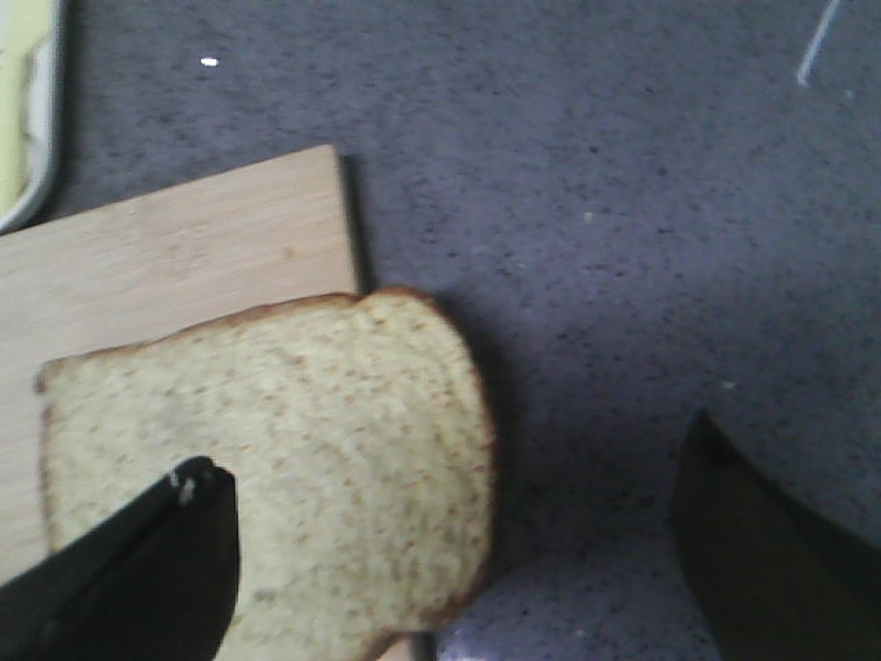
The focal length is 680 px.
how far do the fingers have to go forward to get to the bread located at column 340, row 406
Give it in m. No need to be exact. 0.09
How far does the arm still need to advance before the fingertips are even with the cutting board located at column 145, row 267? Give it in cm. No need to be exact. 15
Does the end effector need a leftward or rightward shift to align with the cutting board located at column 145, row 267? left
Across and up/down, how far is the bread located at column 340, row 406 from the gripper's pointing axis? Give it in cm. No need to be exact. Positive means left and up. (+3, -3)
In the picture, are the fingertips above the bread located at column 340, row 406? no
